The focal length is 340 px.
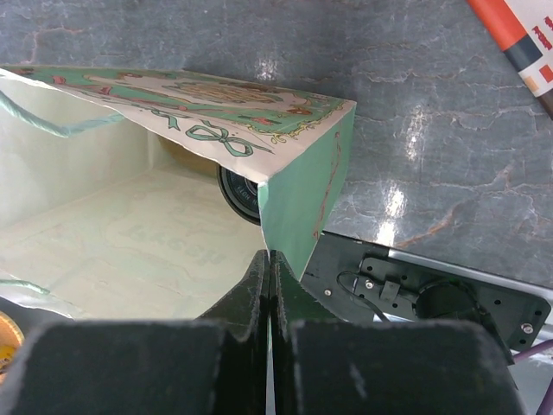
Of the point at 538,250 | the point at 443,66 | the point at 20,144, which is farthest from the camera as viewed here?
the point at 538,250

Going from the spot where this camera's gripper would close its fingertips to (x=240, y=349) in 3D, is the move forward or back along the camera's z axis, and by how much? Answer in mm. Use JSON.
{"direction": "back", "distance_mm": 105}

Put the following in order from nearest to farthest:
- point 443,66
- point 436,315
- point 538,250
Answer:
point 436,315 < point 443,66 < point 538,250

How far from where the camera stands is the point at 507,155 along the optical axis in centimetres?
32.8

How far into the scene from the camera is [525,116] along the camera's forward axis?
31.4 cm

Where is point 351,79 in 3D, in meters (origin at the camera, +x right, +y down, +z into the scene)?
(0.078, -0.133, 0.346)

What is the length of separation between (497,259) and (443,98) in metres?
0.184

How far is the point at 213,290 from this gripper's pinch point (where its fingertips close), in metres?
0.073

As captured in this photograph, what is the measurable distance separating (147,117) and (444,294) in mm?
336

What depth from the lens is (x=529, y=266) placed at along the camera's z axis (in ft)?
1.168

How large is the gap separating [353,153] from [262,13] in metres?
0.176

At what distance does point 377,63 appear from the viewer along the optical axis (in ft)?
1.098

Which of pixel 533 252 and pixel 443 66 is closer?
pixel 443 66

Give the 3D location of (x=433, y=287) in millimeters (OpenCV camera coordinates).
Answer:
(173, 87, 368)

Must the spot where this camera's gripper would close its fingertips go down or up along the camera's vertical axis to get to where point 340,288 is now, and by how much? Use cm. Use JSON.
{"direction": "down", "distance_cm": 8.0}

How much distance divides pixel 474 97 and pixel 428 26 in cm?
8.0

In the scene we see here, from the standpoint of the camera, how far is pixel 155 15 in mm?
383

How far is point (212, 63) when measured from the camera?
0.382 metres

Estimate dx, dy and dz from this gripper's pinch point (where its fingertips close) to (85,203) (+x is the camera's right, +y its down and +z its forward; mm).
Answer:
(-138, -24, 99)

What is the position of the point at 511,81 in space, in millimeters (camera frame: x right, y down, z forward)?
(218, -117, 308)

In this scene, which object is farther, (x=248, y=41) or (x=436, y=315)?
(x=248, y=41)

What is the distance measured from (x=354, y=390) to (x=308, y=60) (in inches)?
14.40

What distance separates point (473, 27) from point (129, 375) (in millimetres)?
379

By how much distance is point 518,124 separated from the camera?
0.317 meters

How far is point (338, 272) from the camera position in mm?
421

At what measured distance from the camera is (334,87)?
35.4 centimetres

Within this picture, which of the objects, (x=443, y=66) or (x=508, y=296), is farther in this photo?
(x=508, y=296)
